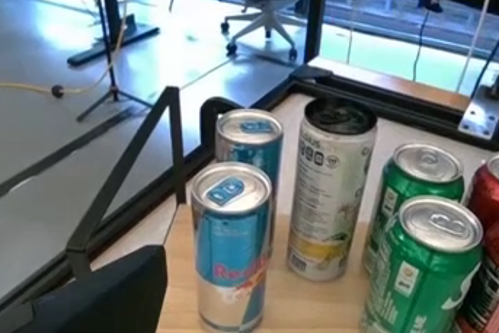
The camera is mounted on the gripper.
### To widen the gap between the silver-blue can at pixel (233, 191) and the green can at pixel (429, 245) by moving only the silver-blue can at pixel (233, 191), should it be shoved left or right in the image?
Left.

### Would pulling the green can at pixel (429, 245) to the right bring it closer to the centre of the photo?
No.

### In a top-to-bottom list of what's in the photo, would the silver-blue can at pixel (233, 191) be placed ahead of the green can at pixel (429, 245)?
Yes.

